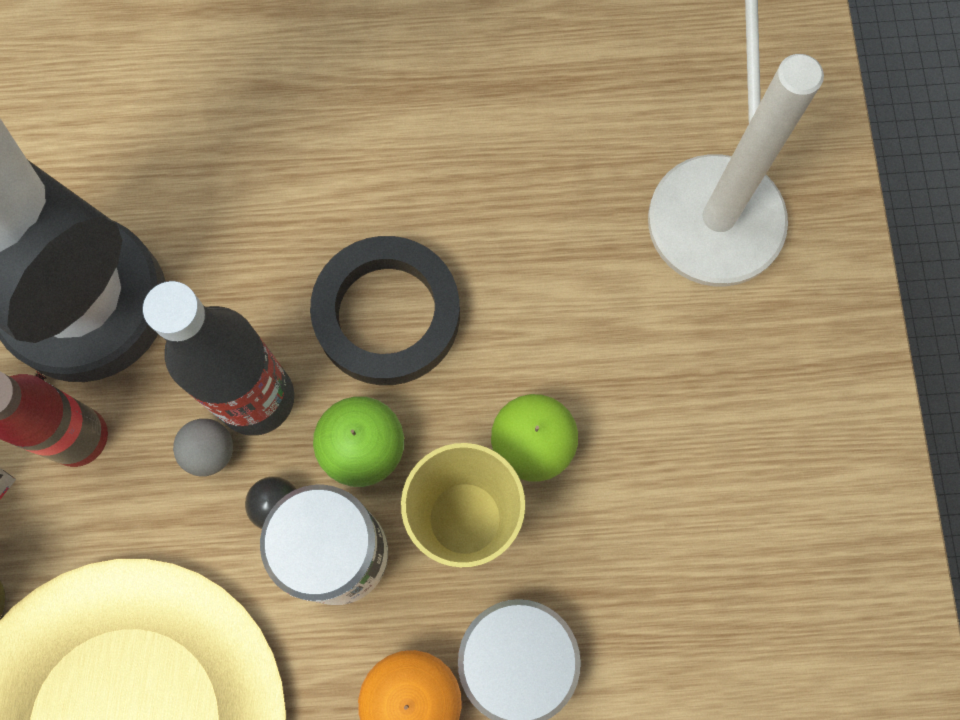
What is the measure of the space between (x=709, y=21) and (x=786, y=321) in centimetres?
26.8

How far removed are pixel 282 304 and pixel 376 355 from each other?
94 mm

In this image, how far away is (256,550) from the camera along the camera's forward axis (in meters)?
0.782

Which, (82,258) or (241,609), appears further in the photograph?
(241,609)

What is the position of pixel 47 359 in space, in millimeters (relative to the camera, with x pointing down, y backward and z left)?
(0, -783, 320)

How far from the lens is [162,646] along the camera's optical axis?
76.1 centimetres

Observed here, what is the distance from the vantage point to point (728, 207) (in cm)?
78.4

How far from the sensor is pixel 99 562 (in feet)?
2.507

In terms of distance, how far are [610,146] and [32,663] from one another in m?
0.589

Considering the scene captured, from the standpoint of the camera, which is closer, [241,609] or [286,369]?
[241,609]

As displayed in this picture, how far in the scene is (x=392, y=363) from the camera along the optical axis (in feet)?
2.602

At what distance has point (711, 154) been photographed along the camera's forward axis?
850mm

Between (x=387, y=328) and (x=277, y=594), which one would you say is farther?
(x=387, y=328)

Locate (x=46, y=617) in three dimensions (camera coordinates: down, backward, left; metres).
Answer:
(0.185, -0.758, 0.311)

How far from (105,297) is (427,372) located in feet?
0.797

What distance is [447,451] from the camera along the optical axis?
70.9cm

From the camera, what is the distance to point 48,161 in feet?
2.823
